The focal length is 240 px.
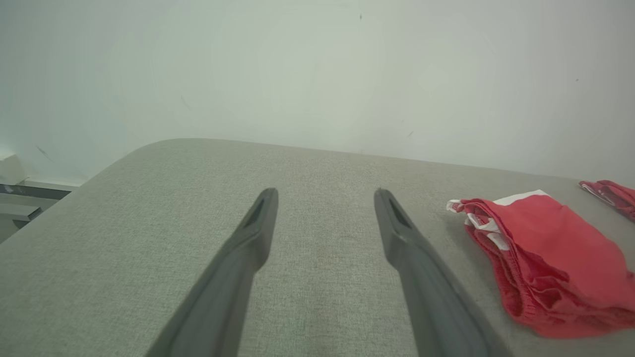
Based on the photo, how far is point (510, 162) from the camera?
691 mm

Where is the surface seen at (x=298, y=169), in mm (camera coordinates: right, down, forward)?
(-31, -31, 380)

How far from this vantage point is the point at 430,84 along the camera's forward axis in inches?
22.95

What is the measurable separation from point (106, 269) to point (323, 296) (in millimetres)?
197

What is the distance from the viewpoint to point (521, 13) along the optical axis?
500 mm

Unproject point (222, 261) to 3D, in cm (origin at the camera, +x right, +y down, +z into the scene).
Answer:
(-2.9, 2.2, 7.2)

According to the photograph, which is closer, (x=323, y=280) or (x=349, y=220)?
(x=323, y=280)

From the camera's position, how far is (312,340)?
0.181m

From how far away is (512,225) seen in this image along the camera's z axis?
22.7 cm

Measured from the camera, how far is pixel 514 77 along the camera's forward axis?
0.572 m

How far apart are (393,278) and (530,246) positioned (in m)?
0.123

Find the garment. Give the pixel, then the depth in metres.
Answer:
[545, 253], 0.204 metres

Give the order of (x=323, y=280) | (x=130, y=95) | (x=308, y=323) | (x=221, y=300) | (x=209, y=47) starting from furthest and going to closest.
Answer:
(x=130, y=95)
(x=209, y=47)
(x=323, y=280)
(x=308, y=323)
(x=221, y=300)

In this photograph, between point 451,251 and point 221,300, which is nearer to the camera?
point 221,300

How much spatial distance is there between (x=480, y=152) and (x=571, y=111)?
0.252 metres

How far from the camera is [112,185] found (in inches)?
12.59

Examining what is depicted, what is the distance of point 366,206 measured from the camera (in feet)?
1.021

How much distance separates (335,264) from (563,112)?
31.35 inches
